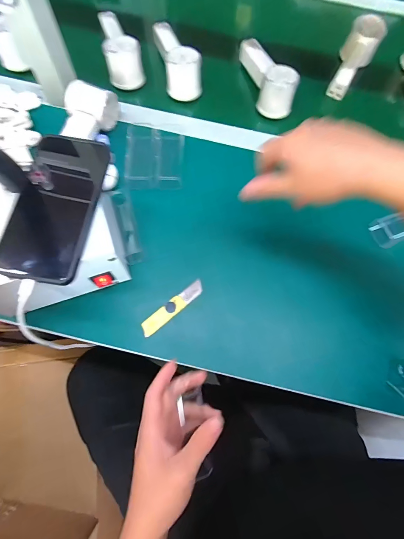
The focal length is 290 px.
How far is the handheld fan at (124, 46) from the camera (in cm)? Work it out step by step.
Edge pixels: (111, 11), (125, 91)
True size across the view ≈ 14.2 cm
Size in pixels = √((125 - 111)² + (91 - 11)²) = 81 px
Distance = focal length · true size / size in pixels = 290 · 14.2 / 81 = 50.8 cm
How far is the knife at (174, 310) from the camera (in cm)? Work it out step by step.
Edge pixels: (143, 332), (201, 284)
True size across the view ≈ 10.1 cm
Size in pixels = √((201 - 143)² + (332 - 284)²) = 75 px
Distance = focal length · true size / size in pixels = 290 · 10.1 / 75 = 39.1 cm
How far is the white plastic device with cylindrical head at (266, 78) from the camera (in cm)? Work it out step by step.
Edge pixels: (252, 38), (280, 119)
True size across the view ≈ 15.2 cm
Size in pixels = √((280 - 252)² + (119 - 38)²) = 86 px
Distance = focal length · true size / size in pixels = 290 · 15.2 / 86 = 51.3 cm
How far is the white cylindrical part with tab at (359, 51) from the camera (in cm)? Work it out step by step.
Edge pixels: (377, 14), (329, 97)
True size across the view ≈ 17.4 cm
Size in pixels = √((377 - 329)² + (97 - 14)²) = 96 px
Distance = focal length · true size / size in pixels = 290 · 17.4 / 96 = 52.6 cm
